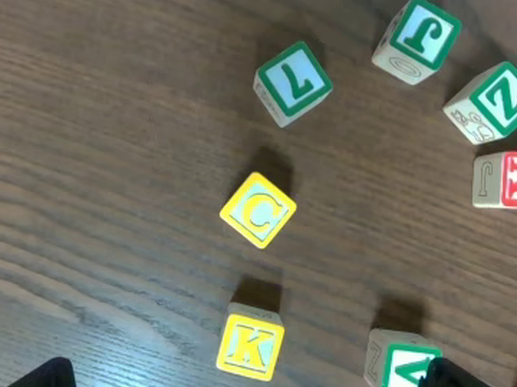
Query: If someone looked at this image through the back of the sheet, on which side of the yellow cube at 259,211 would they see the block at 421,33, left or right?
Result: left
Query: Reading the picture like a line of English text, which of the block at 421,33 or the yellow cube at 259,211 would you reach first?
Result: the yellow cube
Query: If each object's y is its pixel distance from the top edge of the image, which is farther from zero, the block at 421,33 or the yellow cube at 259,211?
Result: the yellow cube
